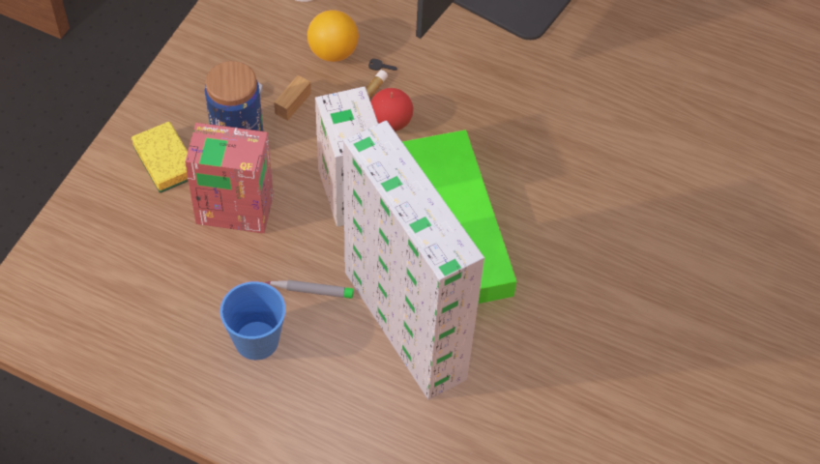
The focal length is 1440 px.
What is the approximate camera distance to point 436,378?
176.8 centimetres

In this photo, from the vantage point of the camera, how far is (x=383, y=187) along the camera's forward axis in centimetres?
161.8

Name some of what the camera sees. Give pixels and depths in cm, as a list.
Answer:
- block [292, 98]: 202.1 cm

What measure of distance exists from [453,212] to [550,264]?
5.78 inches

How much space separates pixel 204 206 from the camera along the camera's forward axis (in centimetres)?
189.5

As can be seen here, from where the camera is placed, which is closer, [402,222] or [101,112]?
[402,222]

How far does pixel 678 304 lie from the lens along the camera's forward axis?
189.4cm

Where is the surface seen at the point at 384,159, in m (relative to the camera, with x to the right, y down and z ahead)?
(-0.029, -0.083, 1.638)

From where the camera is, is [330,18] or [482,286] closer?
[482,286]

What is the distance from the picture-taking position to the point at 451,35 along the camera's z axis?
6.974 feet

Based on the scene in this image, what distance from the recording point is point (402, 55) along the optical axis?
6.898 ft

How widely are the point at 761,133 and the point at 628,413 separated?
1.614 feet

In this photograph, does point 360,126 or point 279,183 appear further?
point 279,183

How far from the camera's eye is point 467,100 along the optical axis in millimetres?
2063

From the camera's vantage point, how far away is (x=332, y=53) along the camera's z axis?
2.05 metres

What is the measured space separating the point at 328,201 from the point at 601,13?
527mm

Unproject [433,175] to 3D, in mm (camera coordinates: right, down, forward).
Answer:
(32, -76, 1942)

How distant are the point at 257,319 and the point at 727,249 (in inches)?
25.02
